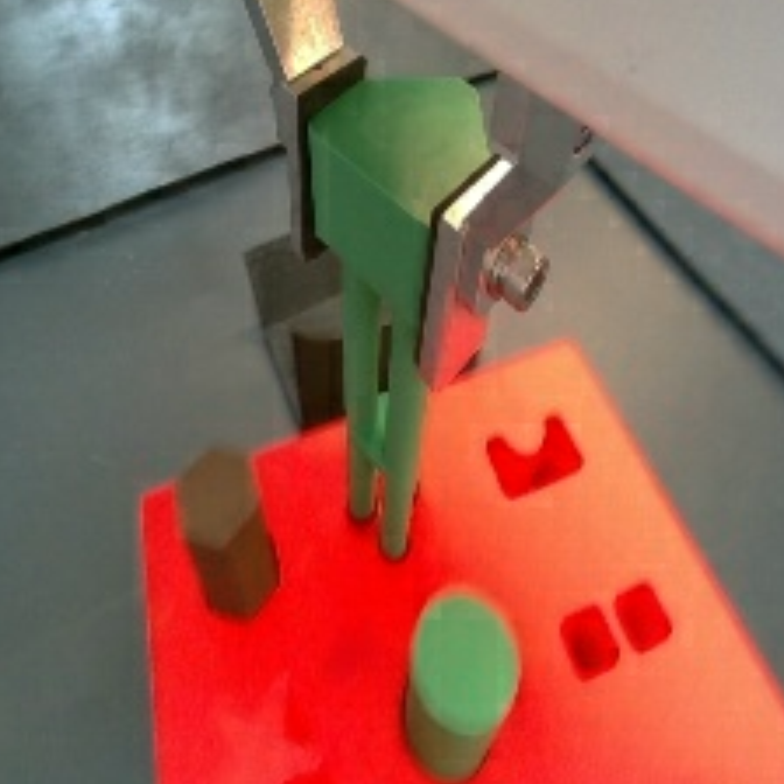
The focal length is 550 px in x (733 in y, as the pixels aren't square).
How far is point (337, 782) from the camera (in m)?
0.20
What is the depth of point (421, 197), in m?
0.12
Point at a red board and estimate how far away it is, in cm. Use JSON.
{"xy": [645, 712], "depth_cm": 20.4}
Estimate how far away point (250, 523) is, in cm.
19.6
